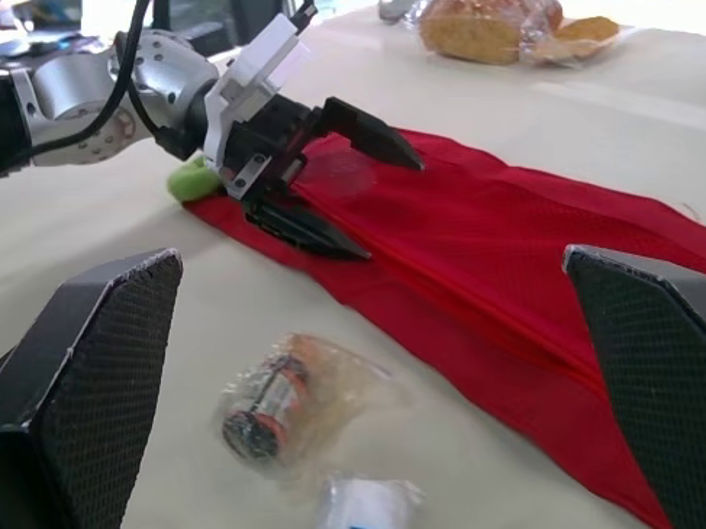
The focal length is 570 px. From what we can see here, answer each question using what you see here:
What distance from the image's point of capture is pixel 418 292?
0.32 m

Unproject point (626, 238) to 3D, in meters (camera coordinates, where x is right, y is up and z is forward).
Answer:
(0.153, 0.015, 0.325)

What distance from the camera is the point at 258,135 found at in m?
0.33

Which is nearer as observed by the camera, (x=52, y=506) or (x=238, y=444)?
(x=52, y=506)

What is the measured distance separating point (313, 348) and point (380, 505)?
0.09 metres

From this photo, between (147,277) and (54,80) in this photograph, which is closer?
(147,277)

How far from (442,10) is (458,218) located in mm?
345

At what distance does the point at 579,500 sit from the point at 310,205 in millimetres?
233

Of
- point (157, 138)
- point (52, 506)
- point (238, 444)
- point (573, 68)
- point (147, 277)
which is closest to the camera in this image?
point (52, 506)

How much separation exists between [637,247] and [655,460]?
0.27 metres

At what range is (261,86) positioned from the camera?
29.5 centimetres

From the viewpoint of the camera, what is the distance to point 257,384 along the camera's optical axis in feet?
0.84

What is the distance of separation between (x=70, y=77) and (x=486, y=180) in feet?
0.91

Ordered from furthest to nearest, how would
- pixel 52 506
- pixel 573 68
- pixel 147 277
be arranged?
pixel 573 68, pixel 147 277, pixel 52 506

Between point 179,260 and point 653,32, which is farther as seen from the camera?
point 653,32

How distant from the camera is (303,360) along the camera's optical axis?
0.884 ft

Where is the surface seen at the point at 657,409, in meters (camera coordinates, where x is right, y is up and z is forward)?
(0.041, -0.019, 0.079)

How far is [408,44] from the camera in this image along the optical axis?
0.69m

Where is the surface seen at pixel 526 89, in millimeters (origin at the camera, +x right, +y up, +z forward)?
(165, 167, 538)

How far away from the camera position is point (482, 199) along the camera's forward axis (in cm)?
37.2

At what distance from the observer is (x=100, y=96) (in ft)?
1.10

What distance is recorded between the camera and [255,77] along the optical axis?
0.29 m
